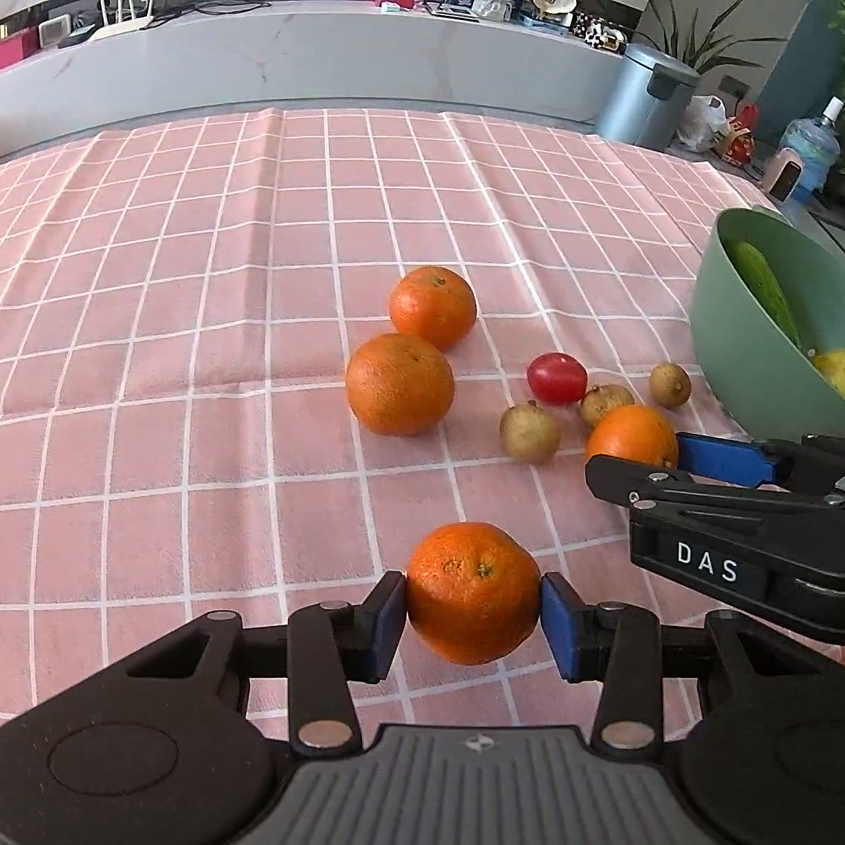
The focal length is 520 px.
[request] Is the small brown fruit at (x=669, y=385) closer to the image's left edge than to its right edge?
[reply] no
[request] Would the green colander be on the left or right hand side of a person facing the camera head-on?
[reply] left
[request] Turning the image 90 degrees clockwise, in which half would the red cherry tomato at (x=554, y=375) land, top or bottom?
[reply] bottom
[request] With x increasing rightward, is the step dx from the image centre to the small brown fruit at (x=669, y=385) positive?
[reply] yes
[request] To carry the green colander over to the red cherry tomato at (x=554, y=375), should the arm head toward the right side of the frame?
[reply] no
